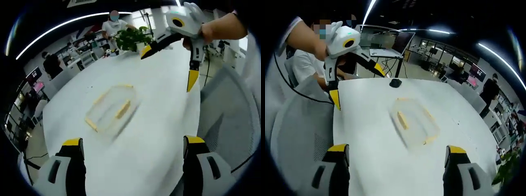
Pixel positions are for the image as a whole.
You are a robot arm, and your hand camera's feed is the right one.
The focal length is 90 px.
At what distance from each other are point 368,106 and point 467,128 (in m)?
0.584

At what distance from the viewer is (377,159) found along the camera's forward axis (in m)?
0.200

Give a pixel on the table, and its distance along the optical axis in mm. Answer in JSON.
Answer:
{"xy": [367, 134], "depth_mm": 251}

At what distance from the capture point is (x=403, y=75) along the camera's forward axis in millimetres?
2609

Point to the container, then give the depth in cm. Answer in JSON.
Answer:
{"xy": [414, 120], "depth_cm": 34.6}

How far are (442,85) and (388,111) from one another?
2.444 ft

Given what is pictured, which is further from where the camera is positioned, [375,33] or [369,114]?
[375,33]

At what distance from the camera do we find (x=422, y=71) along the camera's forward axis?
376.3cm

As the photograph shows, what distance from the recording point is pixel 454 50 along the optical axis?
10.821 feet

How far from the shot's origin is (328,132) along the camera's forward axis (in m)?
0.221

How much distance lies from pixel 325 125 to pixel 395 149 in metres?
0.259

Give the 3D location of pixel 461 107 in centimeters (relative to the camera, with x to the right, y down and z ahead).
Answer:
(55.1, 3.1, 57.2)

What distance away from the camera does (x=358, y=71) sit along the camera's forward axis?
7.067 ft

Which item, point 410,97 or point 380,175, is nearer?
point 380,175

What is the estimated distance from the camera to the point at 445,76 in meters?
2.200

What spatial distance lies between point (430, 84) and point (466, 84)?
583mm

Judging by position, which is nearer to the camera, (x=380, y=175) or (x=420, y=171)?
(x=380, y=175)

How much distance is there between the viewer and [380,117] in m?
0.320

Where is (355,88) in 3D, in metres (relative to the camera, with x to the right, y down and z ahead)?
(-0.215, -0.083, 0.418)
